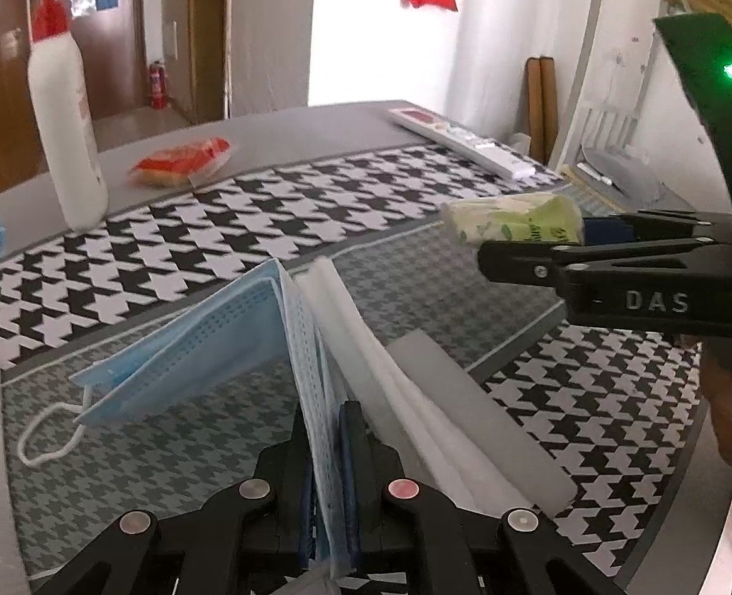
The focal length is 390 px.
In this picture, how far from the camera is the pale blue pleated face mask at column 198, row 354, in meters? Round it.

0.12 m.

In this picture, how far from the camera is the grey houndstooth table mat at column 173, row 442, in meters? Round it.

0.13 m.

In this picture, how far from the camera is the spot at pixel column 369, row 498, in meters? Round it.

0.07 m.

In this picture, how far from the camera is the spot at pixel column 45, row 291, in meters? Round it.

0.18 m.

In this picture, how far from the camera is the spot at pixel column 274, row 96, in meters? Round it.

1.39 m.

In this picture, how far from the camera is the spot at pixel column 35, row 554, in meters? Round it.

0.08 m.

